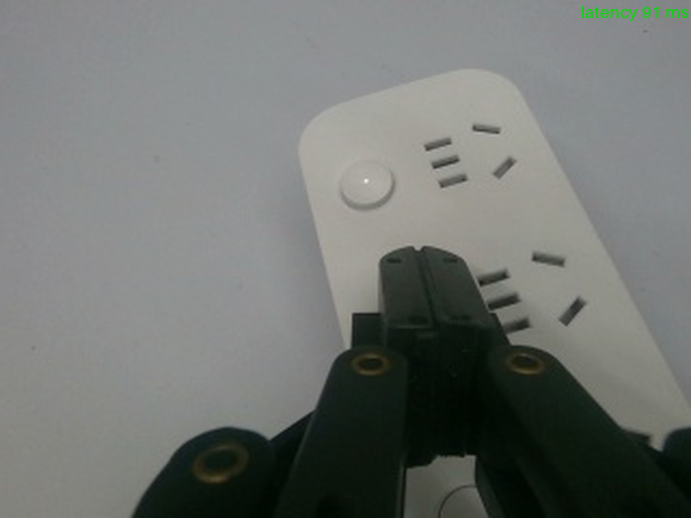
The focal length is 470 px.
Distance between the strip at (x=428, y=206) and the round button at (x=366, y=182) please Approx. 2 centimetres.
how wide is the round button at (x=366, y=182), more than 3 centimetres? No.
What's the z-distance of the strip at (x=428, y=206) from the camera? Approx. 12 centimetres.
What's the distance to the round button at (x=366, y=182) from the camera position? Approx. 13 centimetres.
